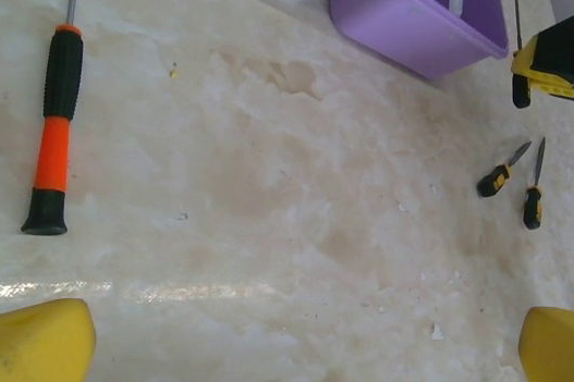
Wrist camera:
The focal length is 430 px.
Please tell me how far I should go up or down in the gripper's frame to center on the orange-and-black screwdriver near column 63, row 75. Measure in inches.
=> up 1.1
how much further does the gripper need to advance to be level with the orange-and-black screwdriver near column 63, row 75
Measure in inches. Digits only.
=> 4.5
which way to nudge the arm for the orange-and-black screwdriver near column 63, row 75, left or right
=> left
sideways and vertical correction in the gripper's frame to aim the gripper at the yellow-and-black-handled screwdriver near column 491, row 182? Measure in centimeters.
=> right 17.6; down 11.9
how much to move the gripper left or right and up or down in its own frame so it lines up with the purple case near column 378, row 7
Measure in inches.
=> right 1.9; up 1.7
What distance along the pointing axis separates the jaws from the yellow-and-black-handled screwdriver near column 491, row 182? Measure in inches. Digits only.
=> 11.6
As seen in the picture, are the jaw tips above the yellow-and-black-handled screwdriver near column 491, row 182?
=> No
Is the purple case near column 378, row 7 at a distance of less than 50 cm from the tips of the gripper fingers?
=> Yes
